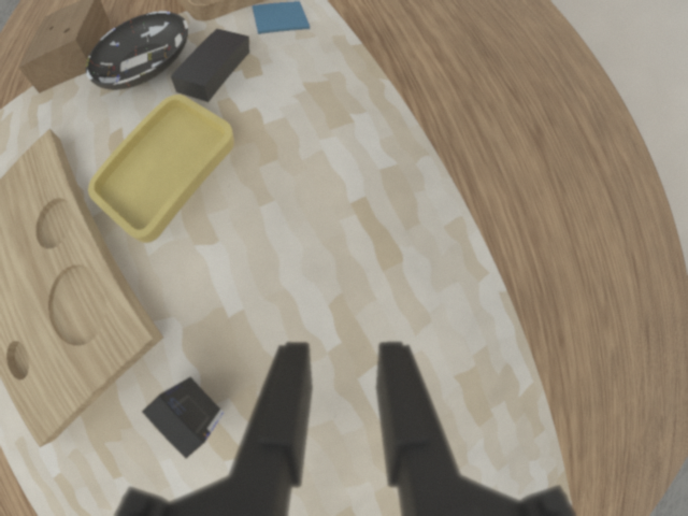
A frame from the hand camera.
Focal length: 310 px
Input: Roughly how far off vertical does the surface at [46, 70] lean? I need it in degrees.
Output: Approx. 0°.
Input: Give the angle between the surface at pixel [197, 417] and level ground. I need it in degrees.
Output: Approx. 90°.
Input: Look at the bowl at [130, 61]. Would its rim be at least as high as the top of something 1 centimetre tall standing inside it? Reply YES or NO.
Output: YES.
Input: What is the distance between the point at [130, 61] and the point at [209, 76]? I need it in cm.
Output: Approx. 9 centimetres.
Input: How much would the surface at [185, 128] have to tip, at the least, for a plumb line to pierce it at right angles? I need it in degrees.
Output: Approx. 0°.
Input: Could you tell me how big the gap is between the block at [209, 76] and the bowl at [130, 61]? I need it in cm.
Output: Approx. 1 centimetre.
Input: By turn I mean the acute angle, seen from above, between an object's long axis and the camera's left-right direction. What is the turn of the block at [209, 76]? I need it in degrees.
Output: Approx. 69°.
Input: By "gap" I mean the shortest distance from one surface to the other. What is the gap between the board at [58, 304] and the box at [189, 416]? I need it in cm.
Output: Approx. 3 centimetres.
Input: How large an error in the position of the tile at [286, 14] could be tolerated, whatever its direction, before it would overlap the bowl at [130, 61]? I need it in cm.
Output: Approx. 6 centimetres.
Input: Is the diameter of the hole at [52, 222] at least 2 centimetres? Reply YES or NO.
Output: YES.
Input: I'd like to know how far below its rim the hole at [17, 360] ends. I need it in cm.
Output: Approx. 1 centimetre.
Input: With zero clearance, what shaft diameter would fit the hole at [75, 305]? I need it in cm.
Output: Approx. 5 centimetres.
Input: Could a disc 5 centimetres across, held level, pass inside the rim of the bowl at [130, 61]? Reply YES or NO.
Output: YES.
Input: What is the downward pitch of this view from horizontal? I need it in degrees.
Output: Approx. 74°.
